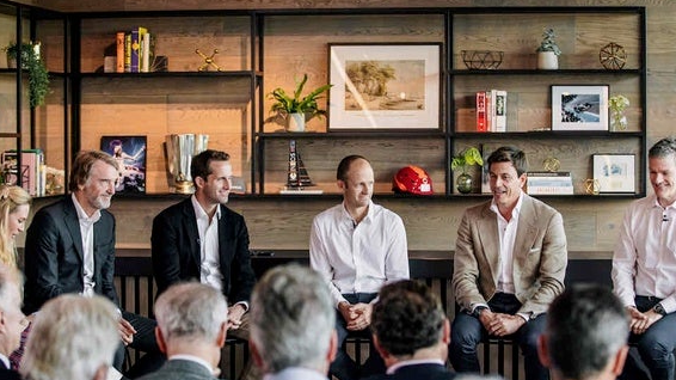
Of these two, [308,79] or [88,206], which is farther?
[308,79]

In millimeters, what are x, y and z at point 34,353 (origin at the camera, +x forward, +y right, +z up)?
(2719, -744, -399)

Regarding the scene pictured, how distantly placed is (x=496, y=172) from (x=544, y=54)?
2106 millimetres

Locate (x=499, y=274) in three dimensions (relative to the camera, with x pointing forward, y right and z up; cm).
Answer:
(561, 81, -42)

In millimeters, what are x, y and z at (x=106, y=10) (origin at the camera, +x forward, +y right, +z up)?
(7805, -1615, 1256)

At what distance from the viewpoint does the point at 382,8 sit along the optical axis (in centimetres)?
751

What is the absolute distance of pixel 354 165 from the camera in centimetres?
569

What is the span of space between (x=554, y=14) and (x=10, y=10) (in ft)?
11.8

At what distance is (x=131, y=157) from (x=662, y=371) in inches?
161

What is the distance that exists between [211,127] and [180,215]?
80.2 inches

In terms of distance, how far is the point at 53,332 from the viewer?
272 cm

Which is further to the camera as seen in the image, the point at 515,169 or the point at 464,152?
the point at 464,152

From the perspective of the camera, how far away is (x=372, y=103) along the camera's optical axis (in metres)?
7.66

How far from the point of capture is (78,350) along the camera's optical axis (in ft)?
8.92

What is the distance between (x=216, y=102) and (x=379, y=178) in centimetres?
125

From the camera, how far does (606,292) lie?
2755 mm

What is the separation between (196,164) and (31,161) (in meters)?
1.93

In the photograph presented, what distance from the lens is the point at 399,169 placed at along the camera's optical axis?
7694 millimetres

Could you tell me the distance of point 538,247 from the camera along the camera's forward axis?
219 inches

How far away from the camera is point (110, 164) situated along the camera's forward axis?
547 cm

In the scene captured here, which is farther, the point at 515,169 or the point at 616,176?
the point at 616,176
